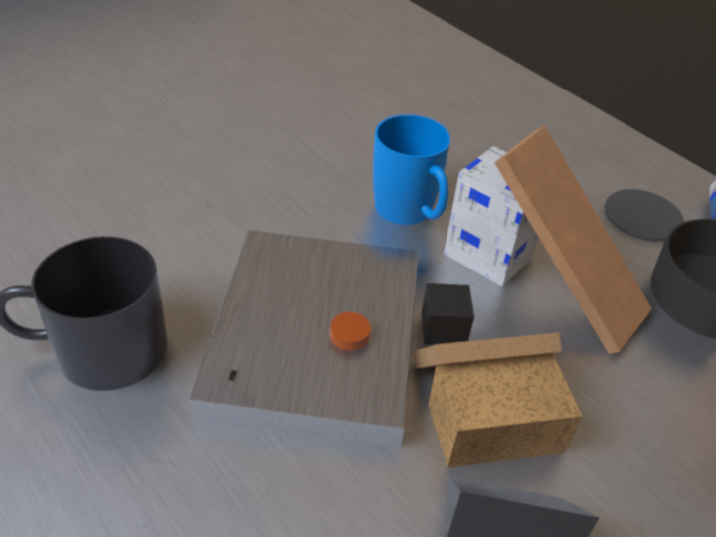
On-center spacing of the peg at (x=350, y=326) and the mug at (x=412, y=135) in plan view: 8.9 inches
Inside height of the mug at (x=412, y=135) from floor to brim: 3.6 inches
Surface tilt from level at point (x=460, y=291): 0°
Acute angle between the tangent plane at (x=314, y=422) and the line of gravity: 0°
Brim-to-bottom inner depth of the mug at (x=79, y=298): 3.4 inches
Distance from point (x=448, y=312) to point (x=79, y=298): 12.9 inches
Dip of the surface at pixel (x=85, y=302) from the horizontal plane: 89°
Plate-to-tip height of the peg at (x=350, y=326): 0.4 inches
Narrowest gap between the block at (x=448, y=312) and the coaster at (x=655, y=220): 9.3 inches
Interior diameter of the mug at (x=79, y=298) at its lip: 3.7 inches
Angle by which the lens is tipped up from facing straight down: 47°
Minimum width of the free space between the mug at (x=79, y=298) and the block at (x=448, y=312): 9.1 inches
